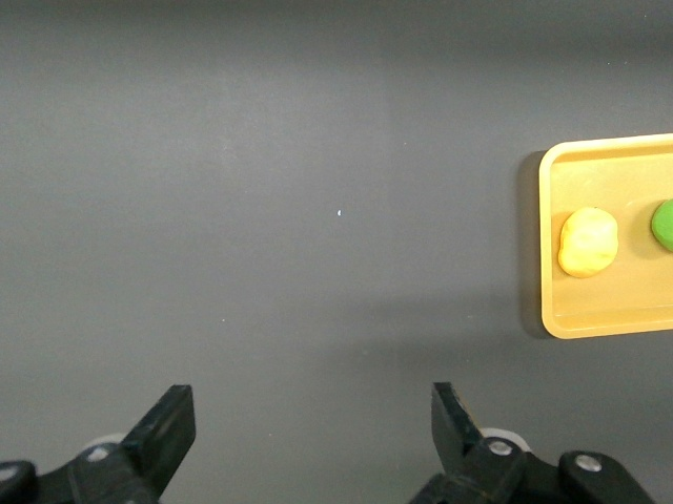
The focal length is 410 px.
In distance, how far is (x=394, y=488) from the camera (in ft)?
1.988

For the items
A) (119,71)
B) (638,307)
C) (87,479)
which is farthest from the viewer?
(638,307)

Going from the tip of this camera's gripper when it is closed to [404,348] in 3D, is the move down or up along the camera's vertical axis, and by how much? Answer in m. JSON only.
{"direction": "down", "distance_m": 0.068}

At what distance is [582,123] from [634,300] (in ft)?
0.856

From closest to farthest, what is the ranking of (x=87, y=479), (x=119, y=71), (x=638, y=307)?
(x=87, y=479)
(x=119, y=71)
(x=638, y=307)

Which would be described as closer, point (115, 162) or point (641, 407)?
point (115, 162)

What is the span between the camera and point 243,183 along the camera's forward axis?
21.33 inches

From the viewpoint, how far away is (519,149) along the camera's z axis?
545mm

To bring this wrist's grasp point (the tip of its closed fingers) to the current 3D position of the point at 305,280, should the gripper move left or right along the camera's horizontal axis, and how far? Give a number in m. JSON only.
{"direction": "left", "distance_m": 0.037}

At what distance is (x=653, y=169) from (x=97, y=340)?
2.629 ft

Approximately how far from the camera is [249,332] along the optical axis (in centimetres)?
56.9

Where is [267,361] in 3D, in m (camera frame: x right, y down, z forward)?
(-0.102, 0.149, 0.575)

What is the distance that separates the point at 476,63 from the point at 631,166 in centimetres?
25.3

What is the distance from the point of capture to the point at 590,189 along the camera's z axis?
55.0cm

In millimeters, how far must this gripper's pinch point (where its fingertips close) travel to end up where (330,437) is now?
473

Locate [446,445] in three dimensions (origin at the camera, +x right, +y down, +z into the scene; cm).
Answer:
(3.4, 6.1, 13.0)

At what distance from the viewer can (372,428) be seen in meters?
0.592

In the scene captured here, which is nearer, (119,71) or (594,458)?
(594,458)

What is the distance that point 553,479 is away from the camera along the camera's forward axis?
0.325ft

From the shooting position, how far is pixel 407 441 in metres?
0.596

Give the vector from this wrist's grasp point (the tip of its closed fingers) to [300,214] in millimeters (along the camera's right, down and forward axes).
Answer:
(-43, -119, 385)

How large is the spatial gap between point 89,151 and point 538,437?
74.9 centimetres

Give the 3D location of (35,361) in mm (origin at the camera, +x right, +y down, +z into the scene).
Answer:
(-428, 148, 567)

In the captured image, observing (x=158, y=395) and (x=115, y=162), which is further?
(x=158, y=395)

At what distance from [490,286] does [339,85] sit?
1.118ft

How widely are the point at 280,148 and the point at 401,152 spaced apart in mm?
160

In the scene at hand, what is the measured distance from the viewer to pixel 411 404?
0.588m
